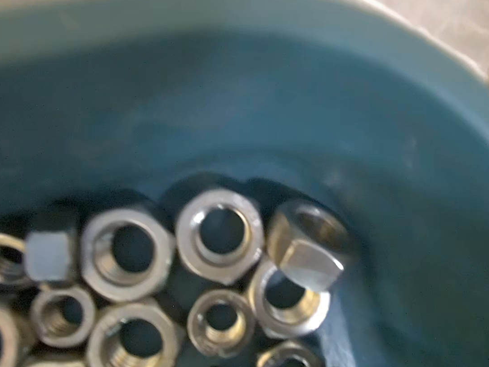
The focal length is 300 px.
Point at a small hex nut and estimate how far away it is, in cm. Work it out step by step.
Pixel: (53, 234)
Edges: (51, 207), (51, 284)
Size in the image = 284 - 207 = 77 px
Real size ≈ 2.0 cm
Distance = focal length · real size / size in the image = 300 · 2.0 / 77 = 7.8 cm
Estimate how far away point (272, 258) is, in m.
0.084
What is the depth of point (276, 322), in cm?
8.8
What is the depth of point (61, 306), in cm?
8.7
